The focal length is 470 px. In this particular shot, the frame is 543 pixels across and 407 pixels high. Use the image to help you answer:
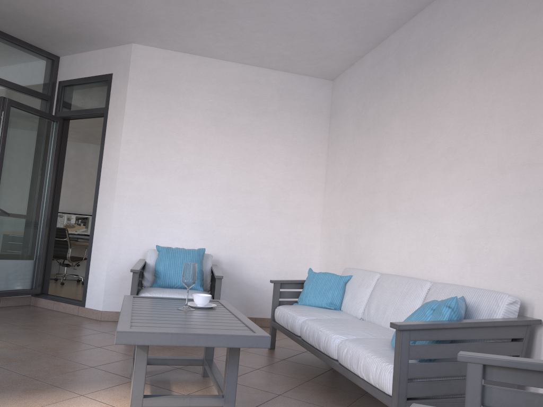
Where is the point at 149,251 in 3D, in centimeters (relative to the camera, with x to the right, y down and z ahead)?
(-122, 49, 471)

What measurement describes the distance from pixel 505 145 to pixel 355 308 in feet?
5.48

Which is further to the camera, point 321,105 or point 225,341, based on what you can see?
point 321,105

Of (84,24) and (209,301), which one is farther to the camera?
(84,24)

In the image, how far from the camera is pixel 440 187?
3.33 meters

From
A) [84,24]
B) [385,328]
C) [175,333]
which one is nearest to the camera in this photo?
[175,333]

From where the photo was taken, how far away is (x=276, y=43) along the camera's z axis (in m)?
4.69

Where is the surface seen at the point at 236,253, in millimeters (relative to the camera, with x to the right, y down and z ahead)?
(-385, 548, 5141)

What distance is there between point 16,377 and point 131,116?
290cm

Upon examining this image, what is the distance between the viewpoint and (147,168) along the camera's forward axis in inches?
195

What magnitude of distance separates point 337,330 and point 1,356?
2.27 metres

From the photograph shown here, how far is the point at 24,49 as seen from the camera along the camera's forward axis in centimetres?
521

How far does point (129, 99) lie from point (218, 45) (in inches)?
42.8

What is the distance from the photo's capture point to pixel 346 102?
5129 mm

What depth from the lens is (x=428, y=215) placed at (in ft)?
11.3

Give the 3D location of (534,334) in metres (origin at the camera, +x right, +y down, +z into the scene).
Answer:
(1.36, 0.68, 2.43)

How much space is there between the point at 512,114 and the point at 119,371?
9.54 feet

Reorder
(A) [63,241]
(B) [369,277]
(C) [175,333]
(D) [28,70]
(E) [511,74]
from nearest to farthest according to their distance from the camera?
(C) [175,333]
(E) [511,74]
(B) [369,277]
(D) [28,70]
(A) [63,241]

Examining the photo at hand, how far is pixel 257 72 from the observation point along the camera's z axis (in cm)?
533

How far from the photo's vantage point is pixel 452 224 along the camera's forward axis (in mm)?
3160

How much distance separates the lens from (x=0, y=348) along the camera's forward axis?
337cm

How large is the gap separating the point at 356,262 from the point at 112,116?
296 cm
